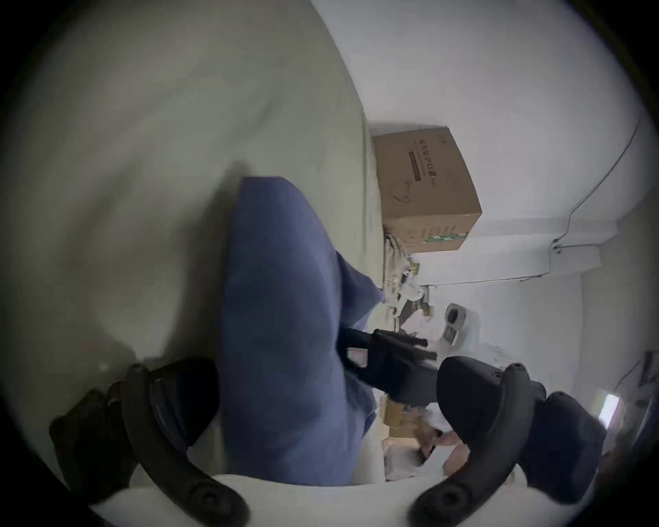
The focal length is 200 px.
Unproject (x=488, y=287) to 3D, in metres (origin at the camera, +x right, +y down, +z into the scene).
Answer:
(2.704, 0.385, 2.604)

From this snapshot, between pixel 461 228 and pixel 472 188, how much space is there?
8.52 inches

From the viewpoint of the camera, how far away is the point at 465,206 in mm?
730

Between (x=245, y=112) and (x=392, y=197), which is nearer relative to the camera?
(x=245, y=112)

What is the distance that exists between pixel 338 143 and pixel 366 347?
0.964 feet

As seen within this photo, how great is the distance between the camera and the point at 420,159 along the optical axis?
0.867m

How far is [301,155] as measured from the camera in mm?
160

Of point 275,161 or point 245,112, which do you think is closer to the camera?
point 245,112

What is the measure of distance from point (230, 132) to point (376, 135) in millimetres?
1215

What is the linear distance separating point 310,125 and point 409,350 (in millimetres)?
245

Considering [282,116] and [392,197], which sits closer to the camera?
[282,116]

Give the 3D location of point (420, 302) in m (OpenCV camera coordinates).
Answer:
(1.270, 0.533, 2.518)

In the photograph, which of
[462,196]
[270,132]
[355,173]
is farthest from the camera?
[462,196]

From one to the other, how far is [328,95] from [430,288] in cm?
324.9

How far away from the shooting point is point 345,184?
0.297 metres

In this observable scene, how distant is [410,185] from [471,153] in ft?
2.279

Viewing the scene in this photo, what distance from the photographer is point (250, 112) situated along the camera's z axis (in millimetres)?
95

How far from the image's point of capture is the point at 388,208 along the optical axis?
0.864 m

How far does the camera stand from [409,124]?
89.1cm

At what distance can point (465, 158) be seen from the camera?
1026mm

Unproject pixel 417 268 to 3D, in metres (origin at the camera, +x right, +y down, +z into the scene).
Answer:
(1.346, 0.061, 2.800)

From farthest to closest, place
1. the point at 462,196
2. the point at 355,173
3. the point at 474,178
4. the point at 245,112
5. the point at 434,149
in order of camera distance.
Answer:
1. the point at 474,178
2. the point at 434,149
3. the point at 462,196
4. the point at 355,173
5. the point at 245,112

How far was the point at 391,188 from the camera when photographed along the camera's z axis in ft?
2.906
